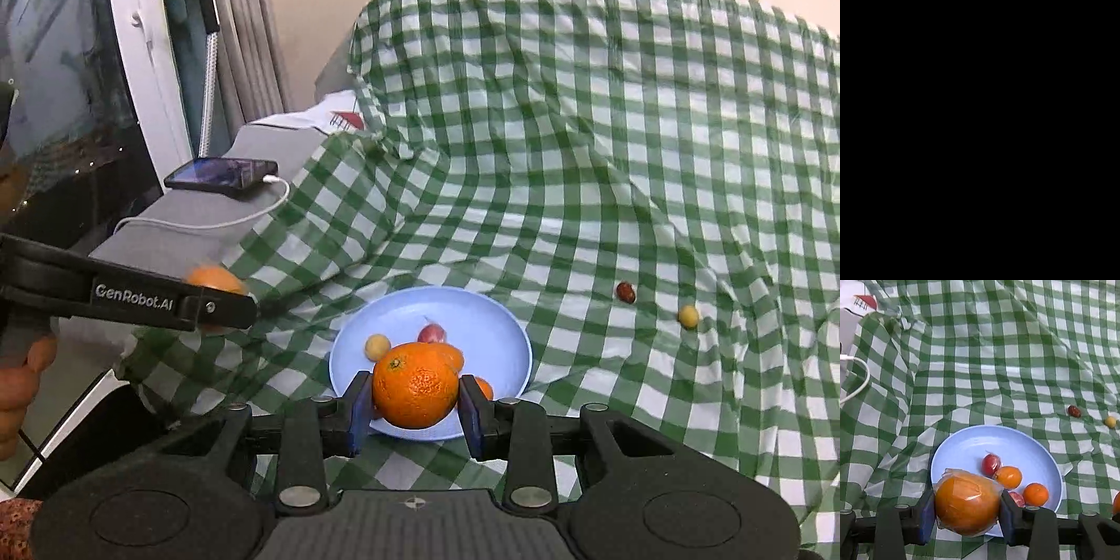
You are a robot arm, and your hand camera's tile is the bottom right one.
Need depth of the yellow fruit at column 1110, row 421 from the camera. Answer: Roughly 517 mm from the viewpoint.
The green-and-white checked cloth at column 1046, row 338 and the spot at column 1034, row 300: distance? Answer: Somewhere around 111 mm.
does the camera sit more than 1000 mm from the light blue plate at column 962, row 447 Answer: no
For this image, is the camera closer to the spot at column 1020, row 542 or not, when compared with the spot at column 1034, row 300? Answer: yes
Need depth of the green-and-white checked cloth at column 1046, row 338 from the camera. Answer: That's 581 mm.
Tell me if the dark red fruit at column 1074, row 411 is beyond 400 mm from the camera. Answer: yes
